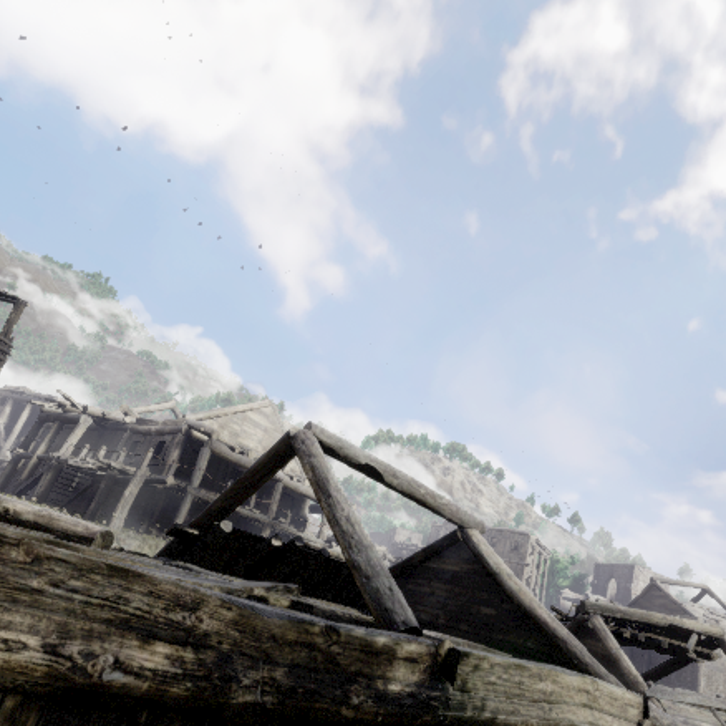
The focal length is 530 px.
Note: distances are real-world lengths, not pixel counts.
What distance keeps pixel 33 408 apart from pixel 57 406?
21292 millimetres

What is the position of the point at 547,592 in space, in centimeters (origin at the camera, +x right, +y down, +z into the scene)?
(2185, 2726, 5758)

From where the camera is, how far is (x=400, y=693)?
4.76 metres

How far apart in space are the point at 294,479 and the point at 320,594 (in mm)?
14247

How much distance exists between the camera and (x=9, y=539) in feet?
11.2

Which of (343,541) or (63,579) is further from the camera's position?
(343,541)

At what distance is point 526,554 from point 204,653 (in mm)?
47195

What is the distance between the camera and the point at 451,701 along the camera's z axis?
16.8ft

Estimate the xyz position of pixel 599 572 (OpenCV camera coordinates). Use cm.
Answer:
(2828, 2521, 5792)

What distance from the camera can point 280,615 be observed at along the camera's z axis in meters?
4.38

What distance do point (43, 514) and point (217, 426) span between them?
1817cm

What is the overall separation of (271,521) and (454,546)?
1570 cm

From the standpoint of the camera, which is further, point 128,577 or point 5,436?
point 5,436

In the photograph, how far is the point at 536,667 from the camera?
602 cm

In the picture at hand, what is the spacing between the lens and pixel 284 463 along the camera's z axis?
34.4 ft

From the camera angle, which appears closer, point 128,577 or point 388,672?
point 128,577

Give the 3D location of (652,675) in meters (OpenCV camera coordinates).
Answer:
(10.65, 11.54, 17.16)

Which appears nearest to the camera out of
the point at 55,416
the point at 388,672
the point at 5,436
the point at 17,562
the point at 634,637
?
the point at 17,562

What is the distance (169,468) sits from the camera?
73.3 ft

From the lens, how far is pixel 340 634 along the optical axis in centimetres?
459

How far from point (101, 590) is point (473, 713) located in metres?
3.98

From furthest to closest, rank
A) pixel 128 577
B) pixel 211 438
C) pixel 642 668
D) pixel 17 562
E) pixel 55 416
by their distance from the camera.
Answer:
pixel 642 668
pixel 55 416
pixel 211 438
pixel 128 577
pixel 17 562

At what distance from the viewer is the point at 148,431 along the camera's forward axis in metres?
27.2
